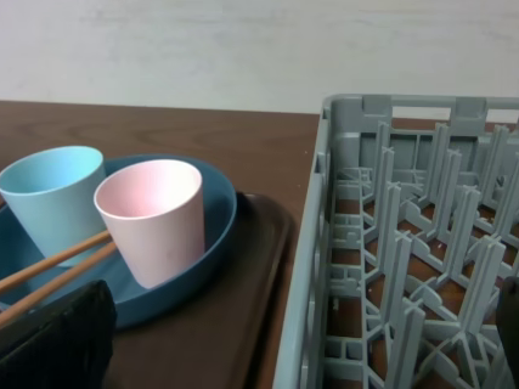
The side-to-side move that centers the gripper on the plate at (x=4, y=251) is 232 millimeters left.
Seen from the camera, the plate lies at a depth of 309 millimeters.
